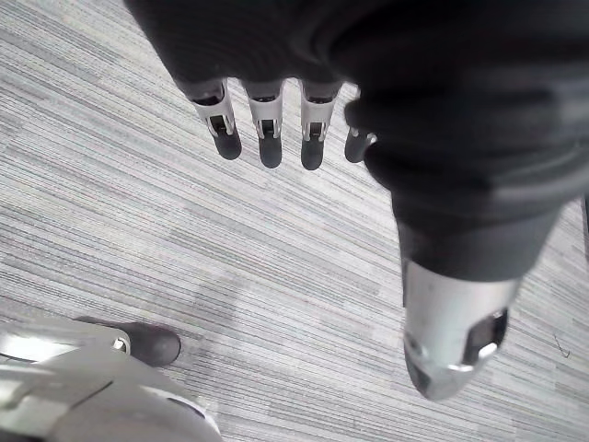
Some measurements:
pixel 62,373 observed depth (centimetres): 16
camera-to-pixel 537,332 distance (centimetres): 88
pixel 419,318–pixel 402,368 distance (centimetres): 70
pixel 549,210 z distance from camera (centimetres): 6
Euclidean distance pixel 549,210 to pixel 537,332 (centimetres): 113
